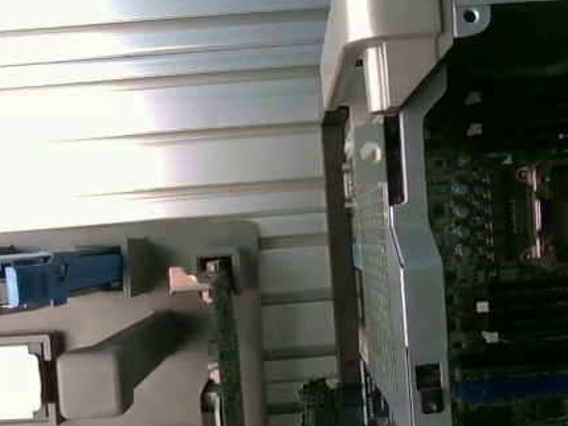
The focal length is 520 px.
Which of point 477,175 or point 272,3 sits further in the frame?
point 272,3

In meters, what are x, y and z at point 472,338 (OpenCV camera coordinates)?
(0.128, 0.085, 0.345)

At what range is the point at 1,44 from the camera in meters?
0.382

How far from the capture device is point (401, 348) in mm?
207

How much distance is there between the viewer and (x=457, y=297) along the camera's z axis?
1.138 feet

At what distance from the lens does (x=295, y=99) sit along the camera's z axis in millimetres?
374

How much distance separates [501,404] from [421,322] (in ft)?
0.637

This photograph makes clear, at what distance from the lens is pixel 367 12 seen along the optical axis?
20.6 centimetres

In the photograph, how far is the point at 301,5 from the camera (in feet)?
1.231

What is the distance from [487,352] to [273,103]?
227mm

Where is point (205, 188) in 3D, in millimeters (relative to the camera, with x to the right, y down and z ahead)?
(-55, -17, 374)

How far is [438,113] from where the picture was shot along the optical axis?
35.1cm

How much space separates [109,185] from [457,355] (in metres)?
0.270

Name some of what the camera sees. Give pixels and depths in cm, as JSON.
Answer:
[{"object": "card", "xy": [227, 365], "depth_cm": 29.9}]

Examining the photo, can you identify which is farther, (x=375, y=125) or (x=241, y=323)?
(x=241, y=323)

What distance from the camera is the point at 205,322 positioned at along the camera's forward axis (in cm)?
36.4

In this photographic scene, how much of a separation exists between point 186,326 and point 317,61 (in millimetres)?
208

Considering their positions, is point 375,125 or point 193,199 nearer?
point 375,125
